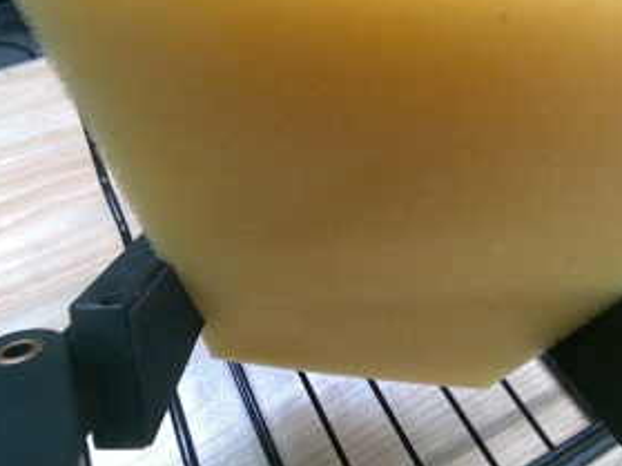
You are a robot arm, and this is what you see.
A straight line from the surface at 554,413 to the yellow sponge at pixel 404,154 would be 168 mm long.
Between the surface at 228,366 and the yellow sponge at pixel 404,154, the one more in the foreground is the yellow sponge at pixel 404,154.
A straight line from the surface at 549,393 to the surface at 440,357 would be 122 mm long.
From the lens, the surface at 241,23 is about 32 mm away.
